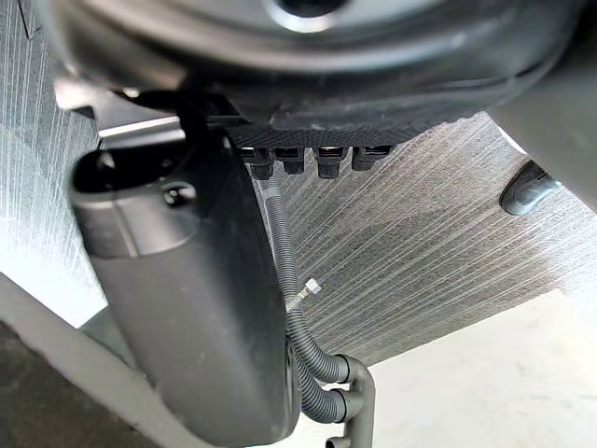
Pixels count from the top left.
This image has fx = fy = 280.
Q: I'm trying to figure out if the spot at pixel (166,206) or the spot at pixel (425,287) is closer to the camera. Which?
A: spot at pixel (166,206)
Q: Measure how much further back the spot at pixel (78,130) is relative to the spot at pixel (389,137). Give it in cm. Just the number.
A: 72.3
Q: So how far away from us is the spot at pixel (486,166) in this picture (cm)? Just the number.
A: 57.0
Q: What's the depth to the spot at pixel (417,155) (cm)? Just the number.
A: 59.5
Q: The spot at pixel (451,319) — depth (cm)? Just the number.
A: 78.7
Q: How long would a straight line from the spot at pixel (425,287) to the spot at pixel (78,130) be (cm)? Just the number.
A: 106.1
